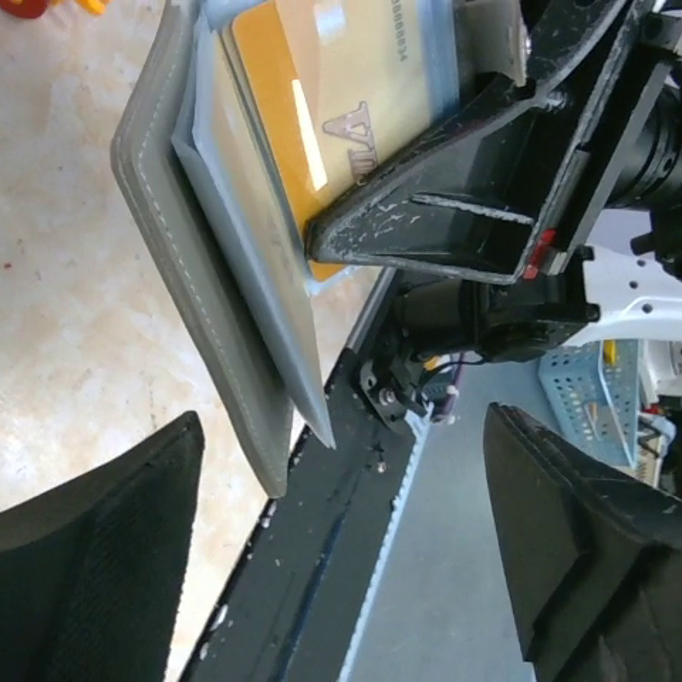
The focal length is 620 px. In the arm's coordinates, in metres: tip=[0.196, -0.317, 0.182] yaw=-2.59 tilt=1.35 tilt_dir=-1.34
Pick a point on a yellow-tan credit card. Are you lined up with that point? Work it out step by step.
Yellow-tan credit card: at (338, 100)
Spot straight below the gripper: (5, 463)
Gap right in the image ≈ -0.008 m, after correcting for the viewing angle (in raw pixels, the point is right of the landing spot)
Gap up in the image ≈ 0.088 m
Image right, in the arm's axes = (cos(yaw), sin(yaw)) = (cos(-2.59), sin(-2.59)) = (-0.852, -0.524)
Image up, in the arm's axes = (-sin(yaw), cos(yaw)) = (0.524, -0.852)
Move = gap right × image right + gap up × image up = -0.008 × (-0.852, -0.524) + 0.088 × (0.524, -0.852) = (0.053, -0.071) m
Target = tip + move = (0.196, -0.317) + (0.053, -0.071) = (0.249, -0.388) m
Length of the move = √(0.053² + (-0.071)²) = 0.089 m
Lined up (within 0.02 m)? 0.089 ≥ 0.02, so no
